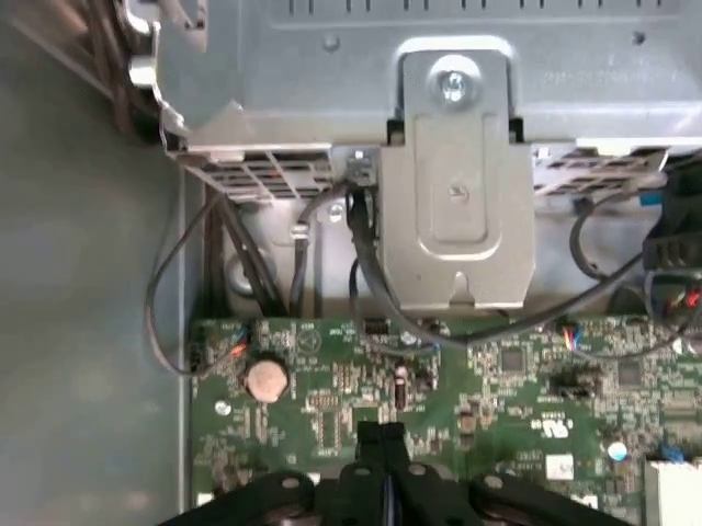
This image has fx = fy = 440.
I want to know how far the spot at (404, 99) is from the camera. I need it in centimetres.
Roughly 14.2 centimetres.

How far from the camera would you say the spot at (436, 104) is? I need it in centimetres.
Roughly 14.0 centimetres.

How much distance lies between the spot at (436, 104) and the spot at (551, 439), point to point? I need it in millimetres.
Roughly 173 millimetres.

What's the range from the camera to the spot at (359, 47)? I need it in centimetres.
Roughly 14.2 centimetres.

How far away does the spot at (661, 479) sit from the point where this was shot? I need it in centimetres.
Roughly 20.5 centimetres.

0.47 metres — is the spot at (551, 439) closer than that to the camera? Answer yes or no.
Yes.

